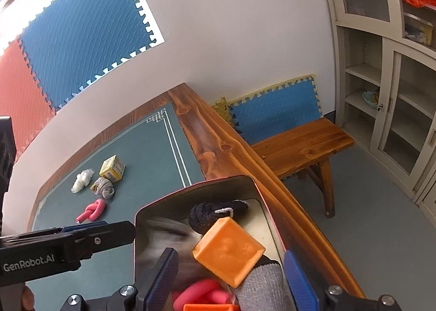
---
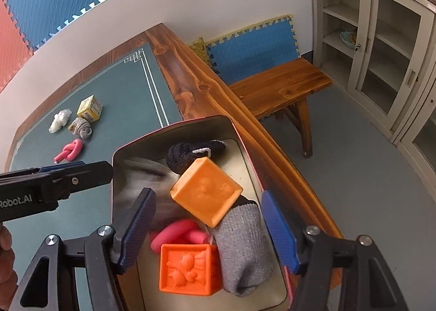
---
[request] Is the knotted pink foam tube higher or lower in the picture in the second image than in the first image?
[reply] Higher
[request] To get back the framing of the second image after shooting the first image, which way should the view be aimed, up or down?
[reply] Down
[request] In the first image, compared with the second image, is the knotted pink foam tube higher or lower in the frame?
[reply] Lower
